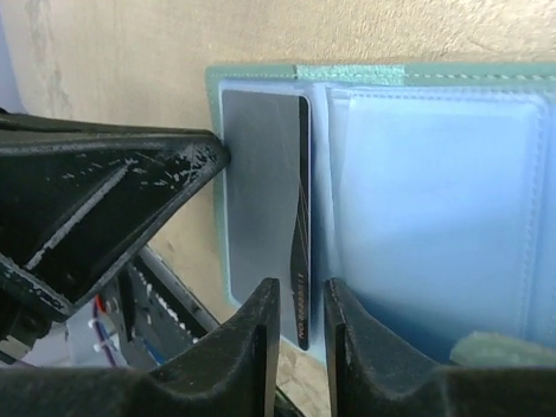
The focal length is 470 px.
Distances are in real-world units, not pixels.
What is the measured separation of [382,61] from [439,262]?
53 mm

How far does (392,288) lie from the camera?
5.09 inches

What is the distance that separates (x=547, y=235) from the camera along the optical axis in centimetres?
9.1

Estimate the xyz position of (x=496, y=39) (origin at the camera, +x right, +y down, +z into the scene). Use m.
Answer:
(0.044, -0.034, 0.093)

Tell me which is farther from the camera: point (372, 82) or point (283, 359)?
point (283, 359)

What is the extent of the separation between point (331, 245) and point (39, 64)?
0.412m

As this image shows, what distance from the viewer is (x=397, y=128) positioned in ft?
0.385

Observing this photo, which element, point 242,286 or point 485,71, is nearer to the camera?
point 485,71

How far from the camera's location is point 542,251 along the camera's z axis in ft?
0.304

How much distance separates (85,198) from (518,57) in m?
0.141

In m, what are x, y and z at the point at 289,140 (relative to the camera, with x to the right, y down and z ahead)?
(0.004, -0.022, 0.152)

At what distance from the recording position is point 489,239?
0.334 feet

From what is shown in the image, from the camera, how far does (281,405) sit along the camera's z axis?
0.213 m

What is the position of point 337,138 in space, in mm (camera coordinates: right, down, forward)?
(17, -20, 136)

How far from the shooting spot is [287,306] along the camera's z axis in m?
0.170

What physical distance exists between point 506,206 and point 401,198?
0.029 meters

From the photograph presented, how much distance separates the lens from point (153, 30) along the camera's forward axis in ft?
0.744

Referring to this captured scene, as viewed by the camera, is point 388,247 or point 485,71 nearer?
point 485,71

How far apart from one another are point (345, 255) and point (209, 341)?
0.062m

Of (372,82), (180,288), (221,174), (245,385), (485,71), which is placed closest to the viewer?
(245,385)

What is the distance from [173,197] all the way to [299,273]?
0.056 metres

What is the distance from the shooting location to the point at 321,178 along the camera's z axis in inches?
5.69

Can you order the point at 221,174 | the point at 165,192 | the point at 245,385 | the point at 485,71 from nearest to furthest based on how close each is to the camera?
the point at 245,385
the point at 485,71
the point at 165,192
the point at 221,174
